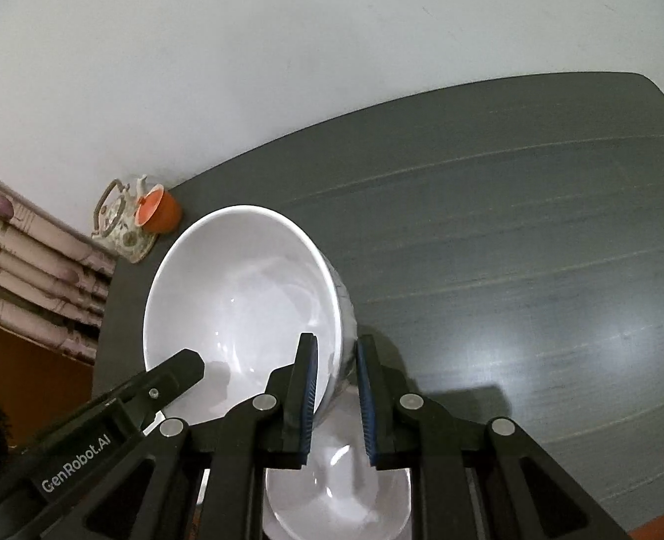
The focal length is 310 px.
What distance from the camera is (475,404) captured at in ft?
0.704

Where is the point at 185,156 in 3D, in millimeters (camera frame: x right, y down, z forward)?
(-288, -221, 525)

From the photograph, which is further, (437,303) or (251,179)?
(251,179)

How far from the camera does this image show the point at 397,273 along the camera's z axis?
0.294 meters

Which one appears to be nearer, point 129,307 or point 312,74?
point 312,74

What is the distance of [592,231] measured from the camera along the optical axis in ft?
0.698

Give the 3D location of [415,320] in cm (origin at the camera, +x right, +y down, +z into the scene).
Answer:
(7.5, 4.6, 26.8)

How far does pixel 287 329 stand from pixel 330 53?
369mm

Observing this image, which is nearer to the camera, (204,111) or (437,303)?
(437,303)

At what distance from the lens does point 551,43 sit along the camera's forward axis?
252 mm

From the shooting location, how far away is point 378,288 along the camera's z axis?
0.298m

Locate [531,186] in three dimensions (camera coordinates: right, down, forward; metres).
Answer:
(0.207, -0.085, 0.260)

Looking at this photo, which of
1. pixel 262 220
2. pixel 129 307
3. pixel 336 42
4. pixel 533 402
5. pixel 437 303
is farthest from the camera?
pixel 129 307

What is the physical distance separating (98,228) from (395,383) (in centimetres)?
65.7

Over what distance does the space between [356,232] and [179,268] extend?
216 millimetres

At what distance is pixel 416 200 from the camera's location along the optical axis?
1.041 feet

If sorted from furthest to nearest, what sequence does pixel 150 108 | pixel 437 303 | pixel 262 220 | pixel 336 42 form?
1. pixel 150 108
2. pixel 336 42
3. pixel 437 303
4. pixel 262 220

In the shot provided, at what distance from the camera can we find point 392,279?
29.5 centimetres

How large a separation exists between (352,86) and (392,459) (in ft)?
1.474

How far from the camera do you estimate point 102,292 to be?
2.981ft

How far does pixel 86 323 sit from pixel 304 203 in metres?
0.986

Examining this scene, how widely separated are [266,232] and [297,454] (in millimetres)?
102

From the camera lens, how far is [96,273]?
2.939 feet
